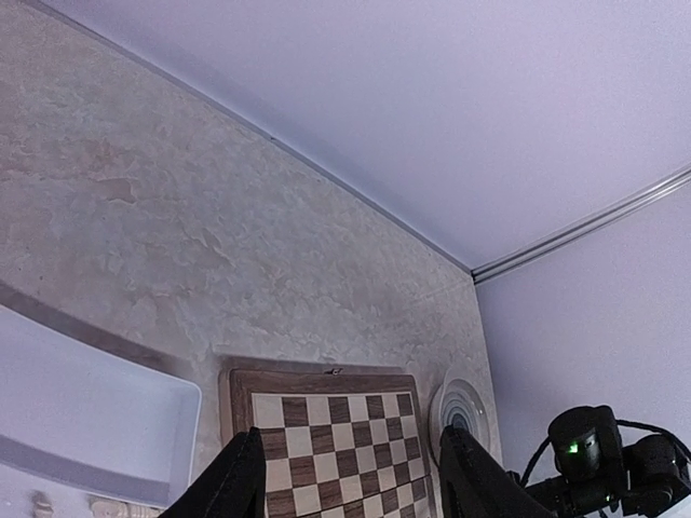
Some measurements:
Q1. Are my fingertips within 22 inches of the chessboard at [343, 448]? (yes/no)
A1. Yes.

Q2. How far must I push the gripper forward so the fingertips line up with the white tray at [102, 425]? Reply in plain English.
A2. About 3.6 inches.

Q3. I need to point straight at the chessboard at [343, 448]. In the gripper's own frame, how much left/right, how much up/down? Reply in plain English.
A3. In the gripper's own frame, pointing the fingers straight at the chessboard at [343, 448] calls for a shift of 0.1 inches to the left and 10.0 inches down.

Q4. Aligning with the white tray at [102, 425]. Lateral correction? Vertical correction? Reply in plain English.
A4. You'd go 7.4 inches to the left and 5.1 inches down.

